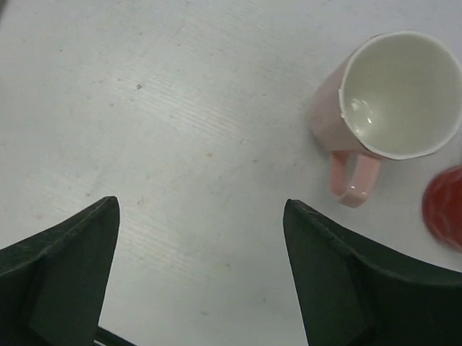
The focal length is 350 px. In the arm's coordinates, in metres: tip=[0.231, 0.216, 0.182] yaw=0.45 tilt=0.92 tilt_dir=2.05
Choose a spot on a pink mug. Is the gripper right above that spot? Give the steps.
Pink mug: pixel (392, 95)
Spot straight below the gripper: (211, 191)
Offset right in the image ≈ 0.150 m
Offset up in the image ≈ 0.080 m
Image right, in the arm's axes = (cos(yaw), sin(yaw)) = (cos(0.45), sin(0.45)) = (0.900, 0.435)
Image up, in the arm's axes = (-sin(yaw), cos(yaw)) = (-0.435, 0.900)
Move = offset right * image right + offset up * image up = 0.150 * (0.900, 0.435) + 0.080 * (-0.435, 0.900) = (0.100, 0.137) m
Goal = tip + move = (0.231, 0.216) + (0.100, 0.137) = (0.331, 0.353) m
Length of the move = sqrt(0.100^2 + 0.137^2) = 0.170 m
Lined up (within 0.02 m)? 0.170 >= 0.02, so no
